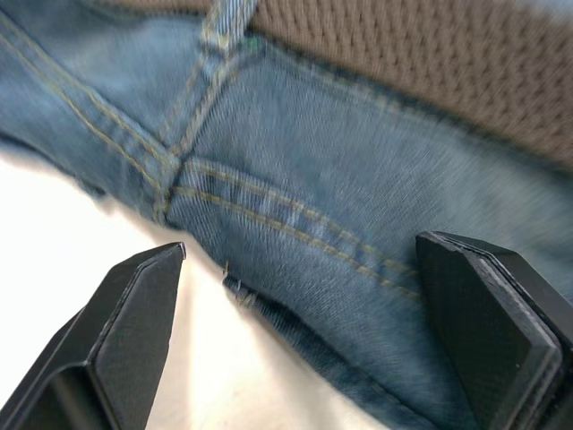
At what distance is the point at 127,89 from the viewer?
0.113 m

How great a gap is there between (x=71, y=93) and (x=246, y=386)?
118 mm

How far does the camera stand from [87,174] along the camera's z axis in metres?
0.127

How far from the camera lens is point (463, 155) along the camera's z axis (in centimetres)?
9.8

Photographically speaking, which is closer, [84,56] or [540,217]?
[540,217]

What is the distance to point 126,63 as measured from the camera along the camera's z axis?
0.117m

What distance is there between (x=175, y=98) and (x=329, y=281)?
0.071 meters

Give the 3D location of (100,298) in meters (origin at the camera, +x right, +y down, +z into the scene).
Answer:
(-0.037, 0.018, 0.069)

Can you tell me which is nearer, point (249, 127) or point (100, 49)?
point (249, 127)

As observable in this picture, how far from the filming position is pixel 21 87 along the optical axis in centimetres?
13.4

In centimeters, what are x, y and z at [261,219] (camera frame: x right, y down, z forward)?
(-0.6, 0.3, 9.8)

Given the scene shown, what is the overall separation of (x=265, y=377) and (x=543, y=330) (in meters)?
0.077

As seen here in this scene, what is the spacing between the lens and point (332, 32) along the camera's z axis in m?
0.103

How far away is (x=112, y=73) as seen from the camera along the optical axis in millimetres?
118

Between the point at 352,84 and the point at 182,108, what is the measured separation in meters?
0.051

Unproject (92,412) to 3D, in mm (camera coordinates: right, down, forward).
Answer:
(-34, 36, 61)

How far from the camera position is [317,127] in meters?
0.102

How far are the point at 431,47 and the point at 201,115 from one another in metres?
0.068

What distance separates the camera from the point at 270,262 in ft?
0.324

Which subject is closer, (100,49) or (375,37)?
(375,37)

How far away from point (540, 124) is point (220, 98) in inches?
3.53
